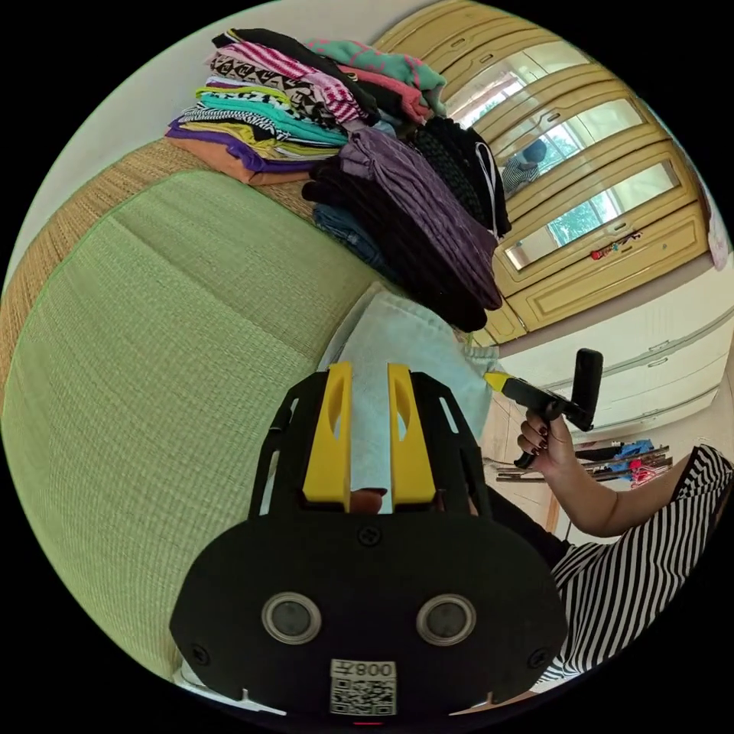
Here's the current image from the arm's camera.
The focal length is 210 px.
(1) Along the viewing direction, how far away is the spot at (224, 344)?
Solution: 26.5 centimetres
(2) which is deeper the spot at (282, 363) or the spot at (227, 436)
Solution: the spot at (282, 363)
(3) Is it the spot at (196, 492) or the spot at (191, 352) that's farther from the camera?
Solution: the spot at (191, 352)
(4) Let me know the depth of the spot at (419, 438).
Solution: 8.0 centimetres
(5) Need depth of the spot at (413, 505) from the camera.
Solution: 6.2 centimetres
